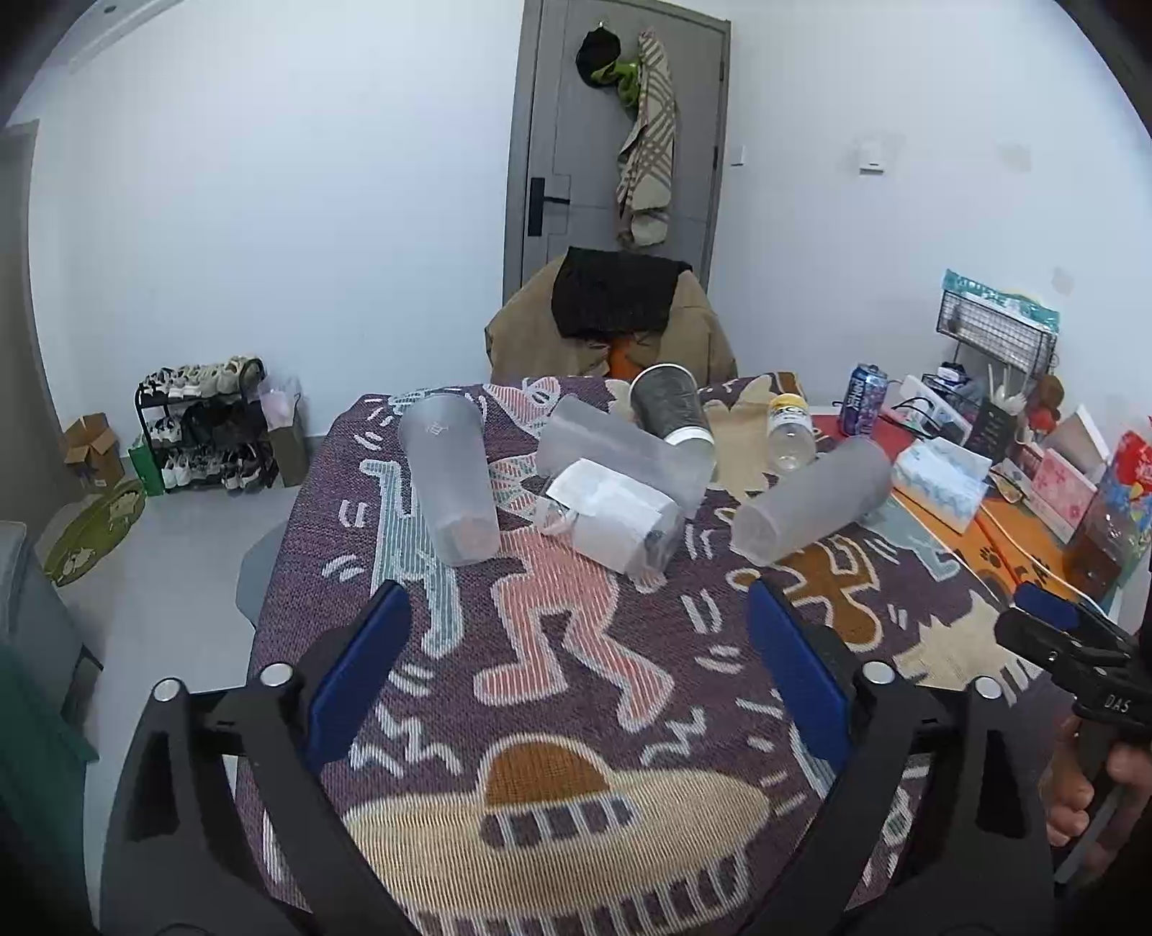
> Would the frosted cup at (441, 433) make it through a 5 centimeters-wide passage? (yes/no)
no
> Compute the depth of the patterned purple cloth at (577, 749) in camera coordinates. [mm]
217 millimeters
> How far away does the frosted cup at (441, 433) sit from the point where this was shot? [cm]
38.2 centimeters
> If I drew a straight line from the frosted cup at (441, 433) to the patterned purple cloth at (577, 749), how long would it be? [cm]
27.9 centimeters
